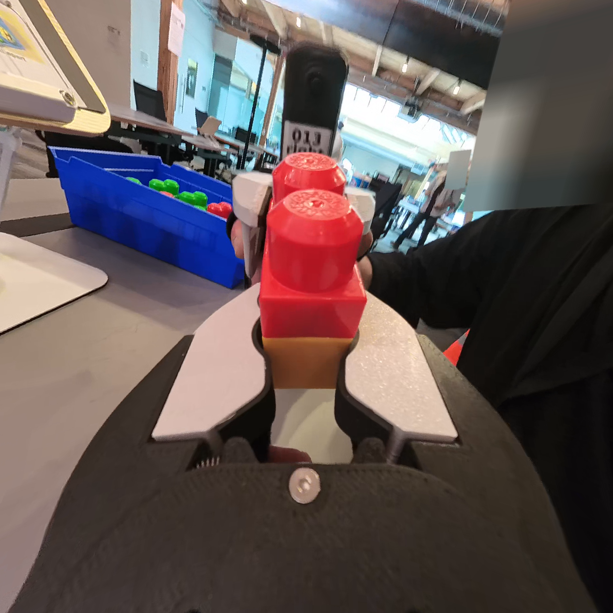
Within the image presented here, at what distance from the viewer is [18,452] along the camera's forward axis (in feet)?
0.51

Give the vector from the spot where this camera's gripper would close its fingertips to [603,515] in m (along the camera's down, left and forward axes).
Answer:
(0.138, -0.182, 0.015)

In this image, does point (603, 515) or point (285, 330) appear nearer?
point (285, 330)

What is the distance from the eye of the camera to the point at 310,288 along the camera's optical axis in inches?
2.84

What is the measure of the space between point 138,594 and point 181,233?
382 millimetres

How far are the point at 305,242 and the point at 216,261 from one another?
0.34 meters

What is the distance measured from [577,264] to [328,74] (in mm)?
280

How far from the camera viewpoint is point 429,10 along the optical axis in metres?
2.94

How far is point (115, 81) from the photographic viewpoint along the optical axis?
4.98 m

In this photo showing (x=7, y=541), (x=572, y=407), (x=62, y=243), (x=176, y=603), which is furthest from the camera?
(x=62, y=243)

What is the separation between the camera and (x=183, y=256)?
379 mm

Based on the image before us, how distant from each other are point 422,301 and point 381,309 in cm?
35.5

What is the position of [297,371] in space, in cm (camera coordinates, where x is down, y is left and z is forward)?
(2.4, 0.3, 9.5)

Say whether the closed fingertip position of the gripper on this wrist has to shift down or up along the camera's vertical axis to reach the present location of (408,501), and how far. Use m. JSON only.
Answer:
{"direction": "down", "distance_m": 0.046}

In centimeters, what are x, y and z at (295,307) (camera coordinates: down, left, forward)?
(0.0, 0.3, 7.5)

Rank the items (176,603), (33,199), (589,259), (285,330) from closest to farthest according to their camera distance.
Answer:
(176,603) < (285,330) < (589,259) < (33,199)

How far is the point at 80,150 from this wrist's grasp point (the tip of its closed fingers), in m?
0.45

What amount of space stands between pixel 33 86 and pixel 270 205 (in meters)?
0.24

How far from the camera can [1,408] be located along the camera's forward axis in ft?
0.57

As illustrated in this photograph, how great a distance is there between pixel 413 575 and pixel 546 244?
0.36m

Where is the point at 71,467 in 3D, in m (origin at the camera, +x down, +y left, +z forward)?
(0.100, 0.146, 0.160)

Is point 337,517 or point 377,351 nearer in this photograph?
point 337,517

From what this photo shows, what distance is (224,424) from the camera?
6.3 cm

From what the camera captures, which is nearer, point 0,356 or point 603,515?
point 603,515

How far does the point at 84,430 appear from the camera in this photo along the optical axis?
0.583 ft

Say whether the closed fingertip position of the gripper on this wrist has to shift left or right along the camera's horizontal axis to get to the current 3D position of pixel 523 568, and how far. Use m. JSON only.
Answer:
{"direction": "right", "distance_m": 0.034}

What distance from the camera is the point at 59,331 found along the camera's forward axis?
234mm
